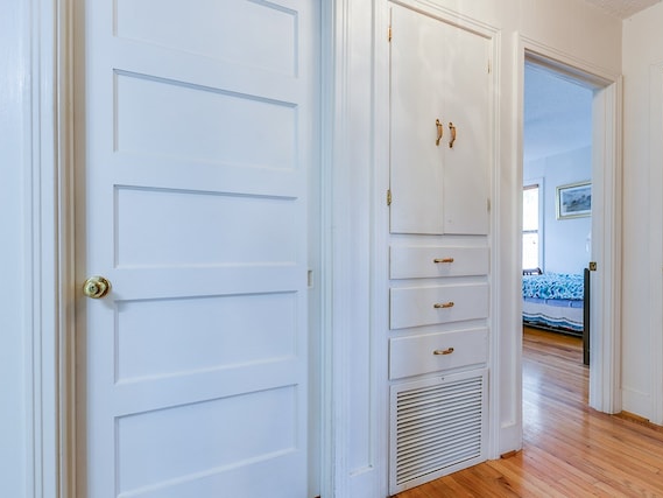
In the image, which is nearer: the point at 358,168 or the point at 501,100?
the point at 358,168

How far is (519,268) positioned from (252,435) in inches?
59.8

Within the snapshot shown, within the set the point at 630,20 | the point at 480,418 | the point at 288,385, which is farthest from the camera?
the point at 630,20

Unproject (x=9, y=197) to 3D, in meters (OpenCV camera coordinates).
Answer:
(-0.91, -0.15, 1.03)

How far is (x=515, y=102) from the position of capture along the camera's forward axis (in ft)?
6.03

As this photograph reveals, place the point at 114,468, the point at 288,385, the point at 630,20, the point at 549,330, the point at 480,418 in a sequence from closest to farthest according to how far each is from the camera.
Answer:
1. the point at 114,468
2. the point at 288,385
3. the point at 480,418
4. the point at 630,20
5. the point at 549,330

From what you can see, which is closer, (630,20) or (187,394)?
(187,394)

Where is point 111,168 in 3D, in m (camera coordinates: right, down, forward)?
(-0.71, -0.26, 1.16)

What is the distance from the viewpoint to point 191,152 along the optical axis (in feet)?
4.18

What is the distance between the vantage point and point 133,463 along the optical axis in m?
1.20

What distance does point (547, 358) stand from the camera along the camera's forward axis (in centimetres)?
338

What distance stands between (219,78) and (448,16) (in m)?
1.12

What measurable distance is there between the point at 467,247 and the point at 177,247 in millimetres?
1292

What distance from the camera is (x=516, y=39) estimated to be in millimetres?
1831

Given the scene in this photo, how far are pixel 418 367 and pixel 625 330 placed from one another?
66.6 inches

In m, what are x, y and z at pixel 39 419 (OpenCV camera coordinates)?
(-0.83, 0.49, 1.04)

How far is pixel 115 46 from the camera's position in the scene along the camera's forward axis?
1164 mm

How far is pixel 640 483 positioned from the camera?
157 cm

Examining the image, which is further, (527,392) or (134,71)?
(527,392)

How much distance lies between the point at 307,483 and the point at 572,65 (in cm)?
264

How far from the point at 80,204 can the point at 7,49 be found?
459mm

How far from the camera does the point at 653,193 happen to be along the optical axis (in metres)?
2.14

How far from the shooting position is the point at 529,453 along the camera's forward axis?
1819 mm
